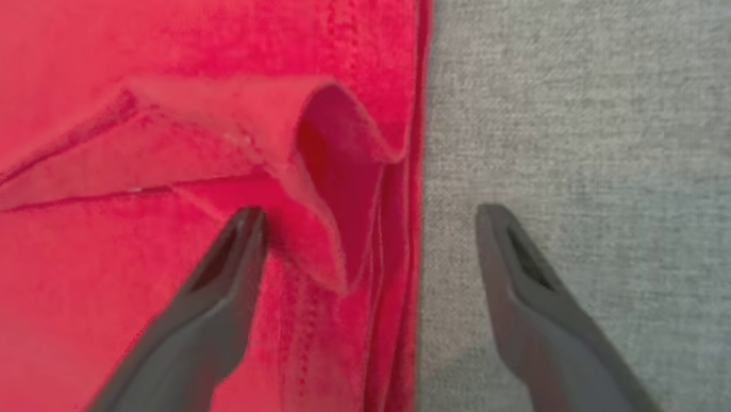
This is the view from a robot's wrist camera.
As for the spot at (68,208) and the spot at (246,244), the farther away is the spot at (68,208).
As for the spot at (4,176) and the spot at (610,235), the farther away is the spot at (4,176).
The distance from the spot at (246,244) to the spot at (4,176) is 74 mm.
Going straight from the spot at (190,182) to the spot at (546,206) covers 74 mm.
